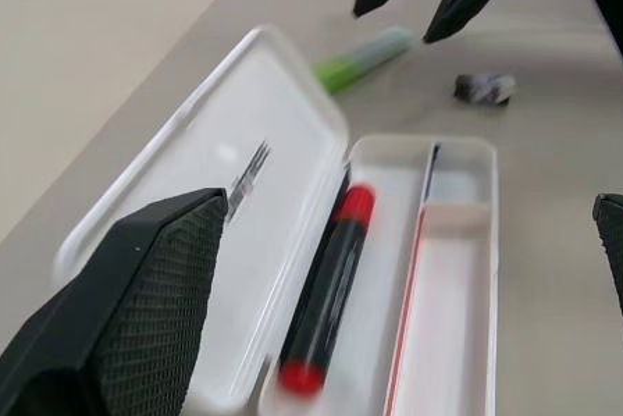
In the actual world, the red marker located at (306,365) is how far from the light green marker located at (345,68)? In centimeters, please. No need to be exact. About 25 centimeters.
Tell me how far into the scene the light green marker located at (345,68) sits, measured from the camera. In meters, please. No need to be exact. About 0.40 meters.
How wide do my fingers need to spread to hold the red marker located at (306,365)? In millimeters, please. About 14 millimeters.
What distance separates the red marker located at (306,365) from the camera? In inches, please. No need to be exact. About 8 inches.
